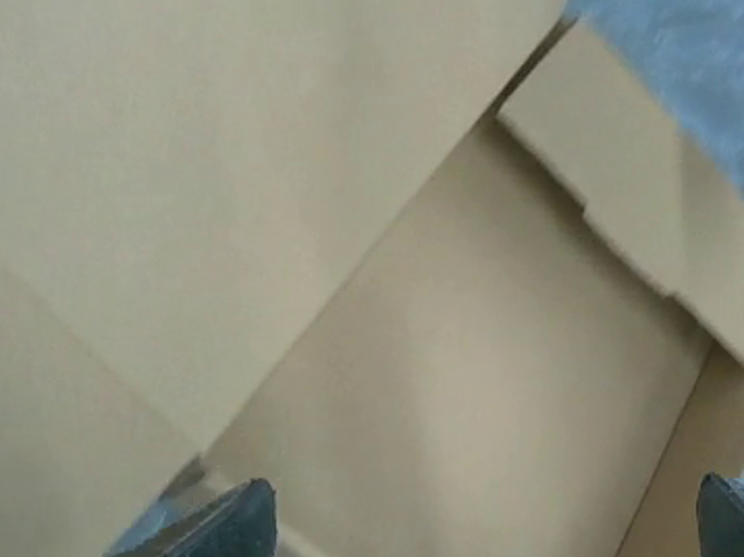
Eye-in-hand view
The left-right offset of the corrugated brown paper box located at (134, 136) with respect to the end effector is 9 cm left.
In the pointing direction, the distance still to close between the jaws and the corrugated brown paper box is 11 cm.
